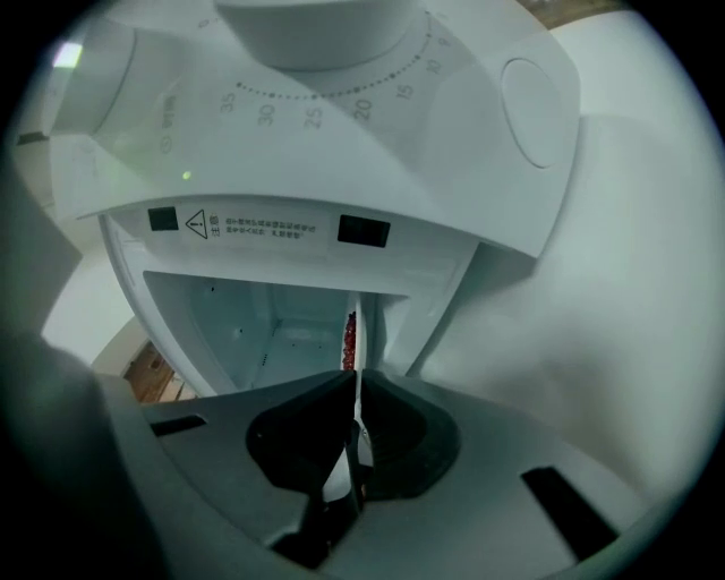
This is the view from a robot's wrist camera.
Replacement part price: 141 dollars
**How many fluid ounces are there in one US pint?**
There are 16 US fluid ounces in one US pint.

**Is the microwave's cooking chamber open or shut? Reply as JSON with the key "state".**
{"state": "open"}

**Depth of the spot at pixel (264,337) from the viewer (cm)?**
35 centimetres from the camera.

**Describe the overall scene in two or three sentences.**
A wide-angle camera looks past a gripper with dark fingertips toward a white microwave with a dial on its front. The gripper is holding a thin, pale item with red marks or contents near the cooking chamber. Pale surfaces surround the appliance, and the edges of the picture are dark and rounded.

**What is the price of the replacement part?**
The replacement part costs 141 dollars.

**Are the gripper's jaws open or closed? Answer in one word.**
Closed

**Checking: how far is the warning label @ (249,225) from my camera right now (cm)?**
6 centimetres from the camera.

